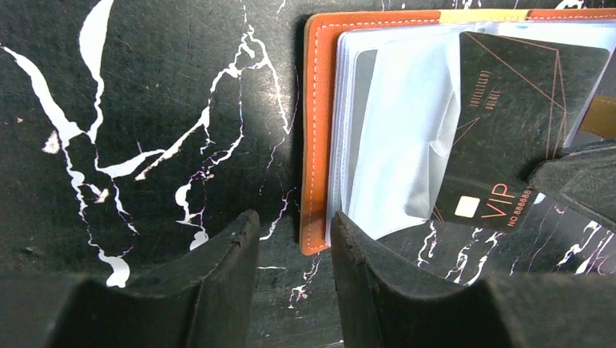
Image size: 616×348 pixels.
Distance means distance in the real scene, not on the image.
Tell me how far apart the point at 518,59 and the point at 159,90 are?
0.131 m

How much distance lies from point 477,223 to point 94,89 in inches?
6.71

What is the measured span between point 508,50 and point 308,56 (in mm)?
76

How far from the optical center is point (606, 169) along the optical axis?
13.5cm

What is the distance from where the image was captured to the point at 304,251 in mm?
167

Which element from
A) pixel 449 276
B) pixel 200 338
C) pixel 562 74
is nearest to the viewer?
pixel 200 338

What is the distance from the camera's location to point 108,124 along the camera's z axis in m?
0.110

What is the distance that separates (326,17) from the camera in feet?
0.379

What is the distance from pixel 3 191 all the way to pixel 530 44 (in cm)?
18.9

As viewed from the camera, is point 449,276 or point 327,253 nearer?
point 327,253

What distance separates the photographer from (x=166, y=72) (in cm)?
10.9

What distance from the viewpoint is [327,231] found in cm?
16.2

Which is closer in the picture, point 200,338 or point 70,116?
point 200,338

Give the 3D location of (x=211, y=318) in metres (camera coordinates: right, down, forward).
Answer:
(-0.020, 0.030, 0.070)

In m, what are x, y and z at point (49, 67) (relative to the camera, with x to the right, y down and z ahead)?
(-0.075, -0.031, 0.097)

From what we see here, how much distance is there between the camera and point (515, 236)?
0.244 metres

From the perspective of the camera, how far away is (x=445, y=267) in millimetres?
228

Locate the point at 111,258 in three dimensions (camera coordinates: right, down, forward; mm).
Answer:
(-77, 33, 133)

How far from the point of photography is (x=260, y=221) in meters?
0.152

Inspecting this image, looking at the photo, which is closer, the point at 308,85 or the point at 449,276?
the point at 308,85

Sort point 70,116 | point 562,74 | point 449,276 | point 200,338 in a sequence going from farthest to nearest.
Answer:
point 449,276, point 562,74, point 70,116, point 200,338

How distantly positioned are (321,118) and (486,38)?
68mm
